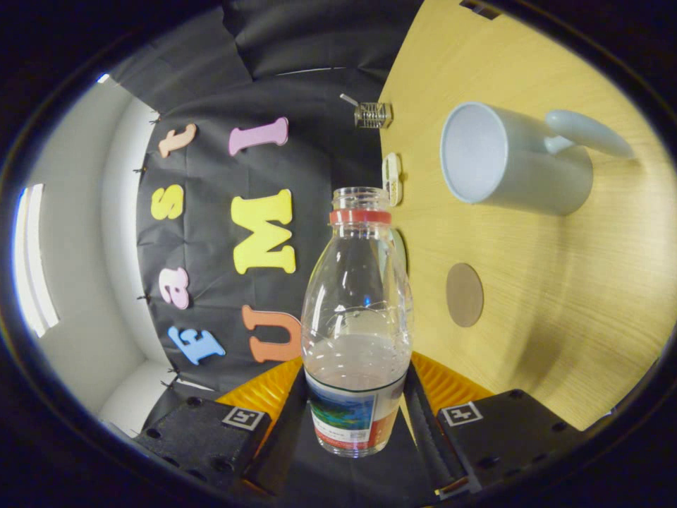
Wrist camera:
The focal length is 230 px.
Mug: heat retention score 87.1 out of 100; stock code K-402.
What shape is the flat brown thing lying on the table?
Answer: Round, like a disc
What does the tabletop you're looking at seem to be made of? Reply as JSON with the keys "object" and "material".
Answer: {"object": "tabletop", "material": "wood"}
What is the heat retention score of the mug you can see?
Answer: The mug's heat retention score is 87.1 out of 100.
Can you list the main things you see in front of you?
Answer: Bottle, mug, brown disc, colorful letters, table
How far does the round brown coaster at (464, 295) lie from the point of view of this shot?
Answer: 31.8 cm
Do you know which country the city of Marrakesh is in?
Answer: Morocco
